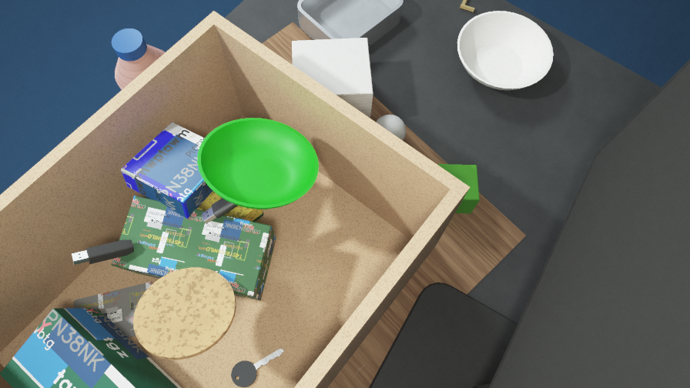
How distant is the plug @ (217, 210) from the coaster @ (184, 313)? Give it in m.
Approximately 0.094 m

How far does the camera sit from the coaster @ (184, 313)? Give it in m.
Approximately 0.437 m

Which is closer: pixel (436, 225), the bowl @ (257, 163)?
Pixel (436, 225)

